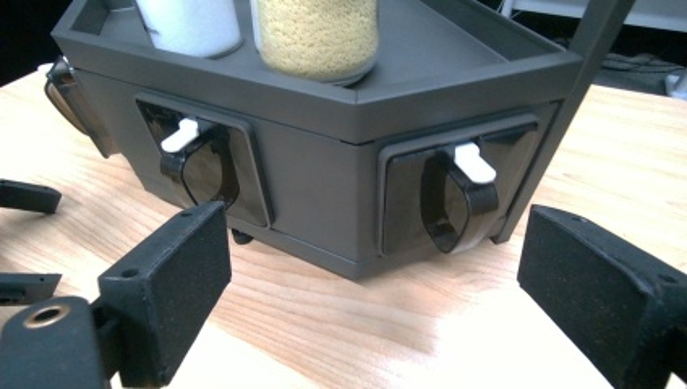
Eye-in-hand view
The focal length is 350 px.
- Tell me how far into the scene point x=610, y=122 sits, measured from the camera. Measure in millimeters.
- 307mm
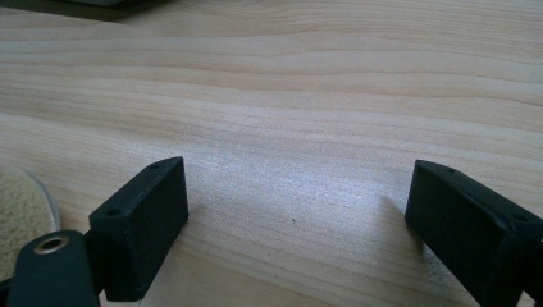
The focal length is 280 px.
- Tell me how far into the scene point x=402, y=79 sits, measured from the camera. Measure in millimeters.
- 153mm
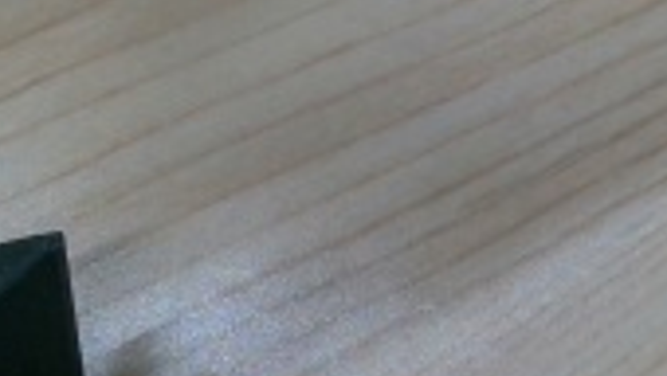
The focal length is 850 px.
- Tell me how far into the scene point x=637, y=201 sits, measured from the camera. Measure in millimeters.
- 143mm
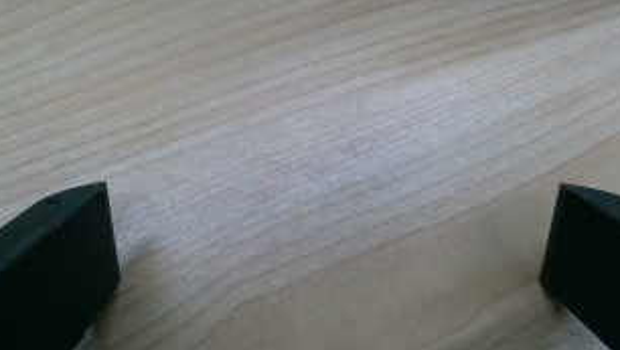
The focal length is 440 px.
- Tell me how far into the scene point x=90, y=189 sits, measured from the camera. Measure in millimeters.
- 88mm
